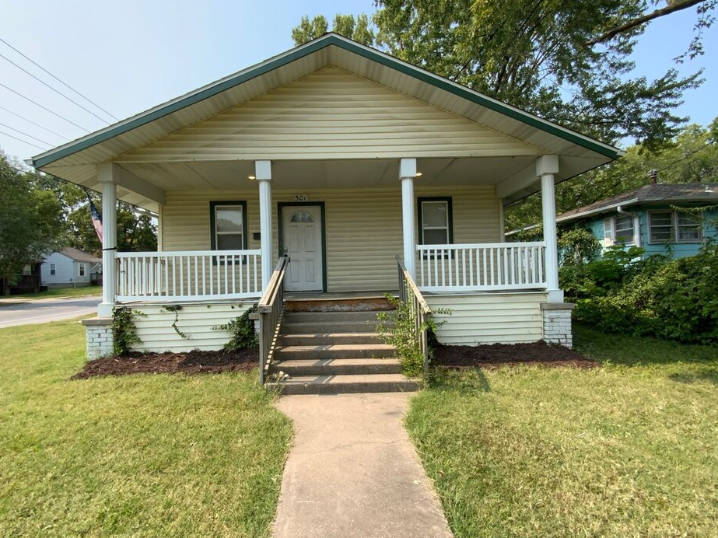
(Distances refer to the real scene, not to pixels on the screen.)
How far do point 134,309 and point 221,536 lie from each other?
5.49 m

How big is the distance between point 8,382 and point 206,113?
5.12 metres

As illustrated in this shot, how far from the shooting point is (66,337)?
33.4ft

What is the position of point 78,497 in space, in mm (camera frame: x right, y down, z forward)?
(-2001, 1626, 2763)

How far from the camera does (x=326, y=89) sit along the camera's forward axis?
6.99 m

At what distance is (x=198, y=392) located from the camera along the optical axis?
499 cm

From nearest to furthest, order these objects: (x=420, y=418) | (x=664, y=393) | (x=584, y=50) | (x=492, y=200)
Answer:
1. (x=420, y=418)
2. (x=664, y=393)
3. (x=492, y=200)
4. (x=584, y=50)

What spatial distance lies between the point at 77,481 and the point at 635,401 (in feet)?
18.2

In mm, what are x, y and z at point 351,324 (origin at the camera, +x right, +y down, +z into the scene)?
(-127, 910, 6526)

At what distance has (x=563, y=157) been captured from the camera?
7332 mm

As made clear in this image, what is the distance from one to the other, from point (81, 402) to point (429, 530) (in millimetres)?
4448

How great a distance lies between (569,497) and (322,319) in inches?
179

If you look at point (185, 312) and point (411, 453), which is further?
point (185, 312)

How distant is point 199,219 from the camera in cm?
927

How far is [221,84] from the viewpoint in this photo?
6205 mm

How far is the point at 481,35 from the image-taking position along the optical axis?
10.2 metres

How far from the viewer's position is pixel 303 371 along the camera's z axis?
544 centimetres

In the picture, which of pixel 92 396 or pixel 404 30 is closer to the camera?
pixel 92 396

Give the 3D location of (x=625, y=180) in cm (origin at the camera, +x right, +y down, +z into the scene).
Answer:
(1644, -549, 2524)

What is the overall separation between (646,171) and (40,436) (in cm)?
3666

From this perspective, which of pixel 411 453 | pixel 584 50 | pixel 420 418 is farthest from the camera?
pixel 584 50

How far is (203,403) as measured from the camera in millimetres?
4573
